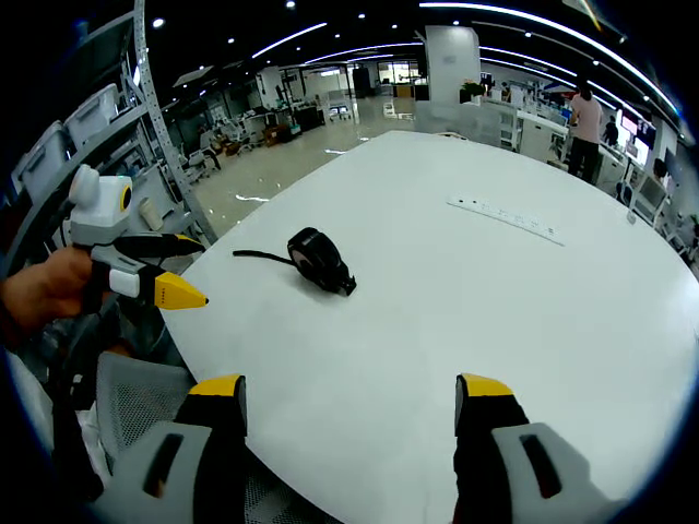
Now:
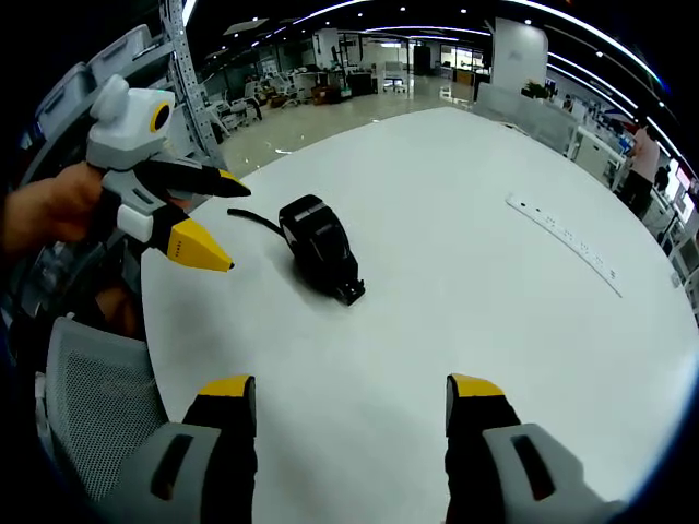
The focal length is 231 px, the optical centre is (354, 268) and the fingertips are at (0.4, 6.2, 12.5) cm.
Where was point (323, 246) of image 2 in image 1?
[325, 258]
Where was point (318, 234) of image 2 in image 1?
[319, 251]
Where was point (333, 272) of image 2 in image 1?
[333, 275]
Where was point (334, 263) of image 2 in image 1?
[332, 270]
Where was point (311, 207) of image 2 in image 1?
[311, 235]
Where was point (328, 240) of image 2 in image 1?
[326, 255]
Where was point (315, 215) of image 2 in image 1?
[315, 239]
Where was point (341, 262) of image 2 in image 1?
[337, 269]
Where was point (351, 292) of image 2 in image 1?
[347, 286]
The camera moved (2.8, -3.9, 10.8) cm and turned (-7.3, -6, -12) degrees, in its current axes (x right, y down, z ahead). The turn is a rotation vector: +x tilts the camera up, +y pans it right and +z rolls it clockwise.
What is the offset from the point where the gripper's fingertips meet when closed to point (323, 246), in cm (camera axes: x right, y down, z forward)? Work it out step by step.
In image 1: (325, 258)
Lens distortion: small
Without the rotation = (325, 258) rotated by (7.3, 6, 12) degrees = (355, 225)
Shift in x = 355 − 323 = 32 px
Pixels from centre = 355 − 354 = 1 px
Depth = (focal length × move right − pixels from centre × move ahead) ÷ shift = (231 × 2.8 − 1 × 10.8) ÷ 32 = (646.8 − 10.8) ÷ 32 = 636 ÷ 32 = 19.9 cm
Right of the camera = (x − centre x) × depth ÷ focal length = (323 − 354) × 19.9 ÷ 231 = -2.7 cm
Down from the camera = (y − centre y) × depth ÷ focal length = (246 − 268) × 19.9 ÷ 231 = -1.9 cm
From the fingertips = (right, down, depth) − fingertips = (-2.7, -1.9, 19.9) − (0.4, 6.2, 12.5) = (-3.1, -8.1, 7.4) cm
Between the fingers? no
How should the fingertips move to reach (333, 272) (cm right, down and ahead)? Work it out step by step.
In image 1: (333, 275)
Lens distortion: small
Without the rotation = (333, 275) rotated by (7.3, 6, 12) degrees = (359, 244)
Shift in y = 244 − 272 = -28 px
Pixels from centre = 244 − 268 = -24 px
Depth = (focal length × move down − pixels from centre × move ahead) ÷ shift = (231 × (-3.9) − (-24) × 10.8) ÷ (-28) = (-900.9 − (-259.2)) ÷ (-28) = -641.7 ÷ (-28) = 22.9 cm
Right of the camera = (x − centre x) × depth ÷ focal length = (333 − 354) × 22.9 ÷ 231 = -2.1 cm
Down from the camera = (y − centre y) × depth ÷ focal length = (272 − 268) × 22.9 ÷ 231 = 0.4 cm
From the fingertips = (right, down, depth) − fingertips = (-2.1, 0.4, 22.9) − (0.4, 6.2, 12.5) = (-2.5, -5.8, 10.4) cm
Between the fingers? no
